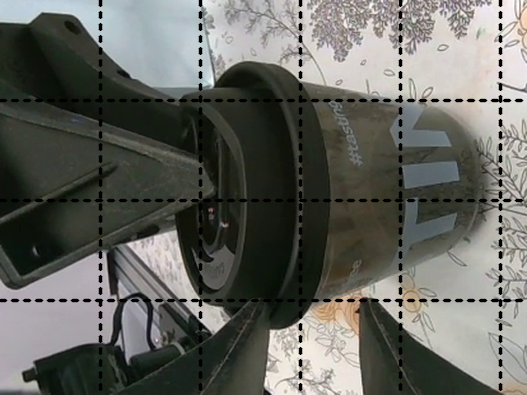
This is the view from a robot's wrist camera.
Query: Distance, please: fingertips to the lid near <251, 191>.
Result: 40 mm
